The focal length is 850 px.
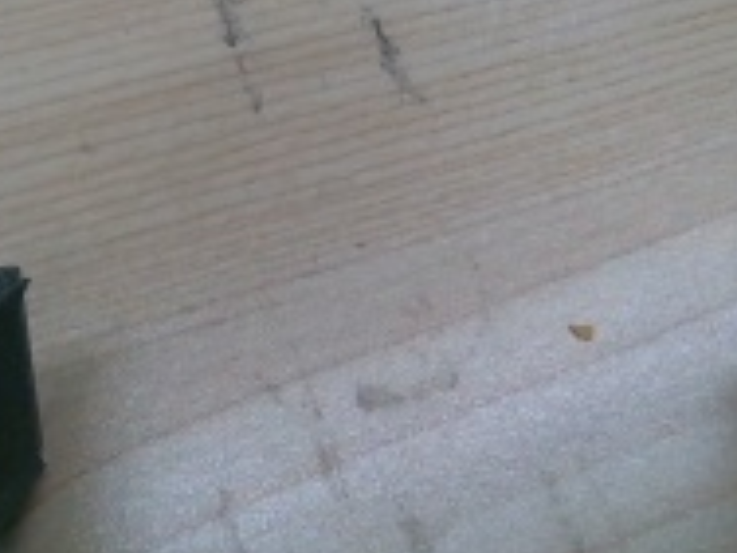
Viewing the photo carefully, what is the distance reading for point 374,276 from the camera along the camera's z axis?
10.9cm

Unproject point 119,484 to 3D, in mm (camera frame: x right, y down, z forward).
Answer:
(-29, 24, 97)

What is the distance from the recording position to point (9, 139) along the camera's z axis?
0.383ft

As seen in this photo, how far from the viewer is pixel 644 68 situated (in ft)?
0.410

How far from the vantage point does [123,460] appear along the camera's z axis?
0.098 m

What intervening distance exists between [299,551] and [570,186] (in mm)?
59

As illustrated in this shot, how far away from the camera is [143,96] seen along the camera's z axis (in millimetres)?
120

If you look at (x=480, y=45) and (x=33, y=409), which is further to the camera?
(x=480, y=45)

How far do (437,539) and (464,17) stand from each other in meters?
0.076

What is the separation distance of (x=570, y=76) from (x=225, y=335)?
62 millimetres

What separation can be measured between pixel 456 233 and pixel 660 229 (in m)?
0.027

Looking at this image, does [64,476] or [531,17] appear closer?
[64,476]

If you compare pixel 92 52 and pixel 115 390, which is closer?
pixel 115 390

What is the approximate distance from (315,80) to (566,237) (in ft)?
0.138

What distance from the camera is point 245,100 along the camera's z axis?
121 mm

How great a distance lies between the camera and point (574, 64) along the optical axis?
4.91 inches

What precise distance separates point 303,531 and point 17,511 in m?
0.031

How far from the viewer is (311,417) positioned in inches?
3.98

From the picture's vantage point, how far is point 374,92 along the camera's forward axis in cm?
12.2

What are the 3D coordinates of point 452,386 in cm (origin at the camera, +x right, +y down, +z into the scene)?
(1.0, 1.3, 10.3)

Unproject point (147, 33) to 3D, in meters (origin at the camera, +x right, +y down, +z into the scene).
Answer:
(-0.033, -0.037, 0.125)
